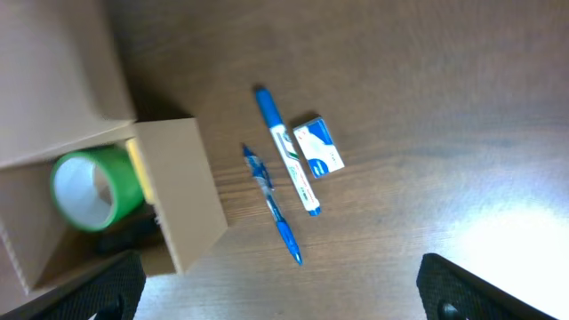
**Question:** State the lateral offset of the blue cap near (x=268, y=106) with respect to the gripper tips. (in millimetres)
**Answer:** Left: 15 millimetres.

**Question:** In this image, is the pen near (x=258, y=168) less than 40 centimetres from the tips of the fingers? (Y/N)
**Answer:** Y.

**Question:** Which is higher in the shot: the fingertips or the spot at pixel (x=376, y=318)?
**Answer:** The fingertips.

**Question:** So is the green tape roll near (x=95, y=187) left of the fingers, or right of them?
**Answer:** Left.

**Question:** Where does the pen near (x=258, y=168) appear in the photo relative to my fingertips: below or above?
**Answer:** Above.

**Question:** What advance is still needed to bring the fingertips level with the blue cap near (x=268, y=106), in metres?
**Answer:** Approximately 0.213 metres.

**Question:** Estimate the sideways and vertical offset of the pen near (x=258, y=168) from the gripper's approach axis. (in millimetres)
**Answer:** Left: 27 millimetres, down: 68 millimetres.

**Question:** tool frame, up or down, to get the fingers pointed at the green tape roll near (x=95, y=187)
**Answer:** Down.

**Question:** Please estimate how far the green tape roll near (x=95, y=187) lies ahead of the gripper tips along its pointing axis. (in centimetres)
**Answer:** Approximately 24.5 centimetres.

